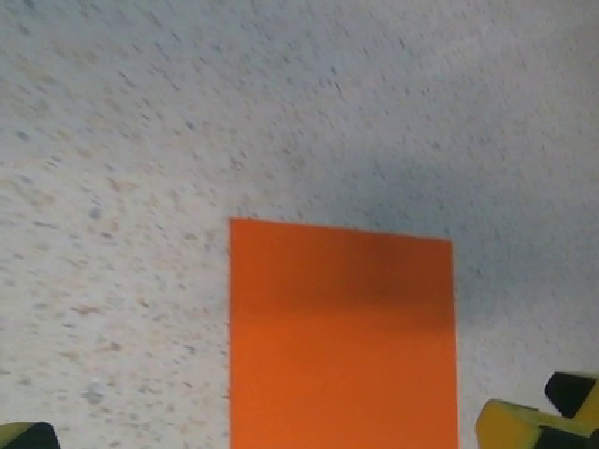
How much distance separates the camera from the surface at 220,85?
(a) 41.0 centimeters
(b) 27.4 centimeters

b

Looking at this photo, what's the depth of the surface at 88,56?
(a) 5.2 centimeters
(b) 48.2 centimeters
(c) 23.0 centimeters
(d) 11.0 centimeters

c

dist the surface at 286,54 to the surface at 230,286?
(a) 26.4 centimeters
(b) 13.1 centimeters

b

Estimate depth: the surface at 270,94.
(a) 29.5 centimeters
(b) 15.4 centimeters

a

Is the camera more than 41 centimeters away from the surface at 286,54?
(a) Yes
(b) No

b

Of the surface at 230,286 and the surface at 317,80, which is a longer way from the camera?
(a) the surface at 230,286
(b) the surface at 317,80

b

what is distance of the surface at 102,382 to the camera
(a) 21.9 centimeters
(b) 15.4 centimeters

a

